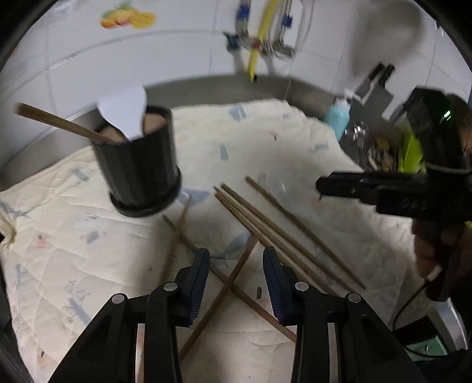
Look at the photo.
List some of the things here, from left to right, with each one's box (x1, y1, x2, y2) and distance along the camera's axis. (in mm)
black cylindrical container: [92, 106, 181, 217], 176 mm
white plastic spatula: [97, 82, 147, 141], 178 mm
wooden chopstick: [161, 195, 191, 283], 203 mm
wooden chopstick: [215, 187, 339, 296], 204 mm
wooden chopstick: [245, 176, 366, 290], 260 mm
blue soap bottle: [324, 89, 359, 141], 401 mm
metal fork: [352, 121, 368, 150], 544 mm

